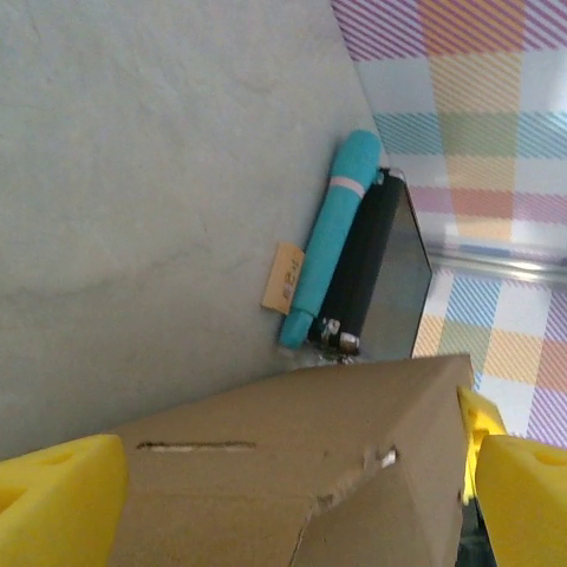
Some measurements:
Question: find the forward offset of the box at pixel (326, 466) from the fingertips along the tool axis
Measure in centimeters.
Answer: roughly 3.8 cm

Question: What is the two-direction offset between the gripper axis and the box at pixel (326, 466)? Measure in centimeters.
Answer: right by 0.8 cm, down by 4.2 cm

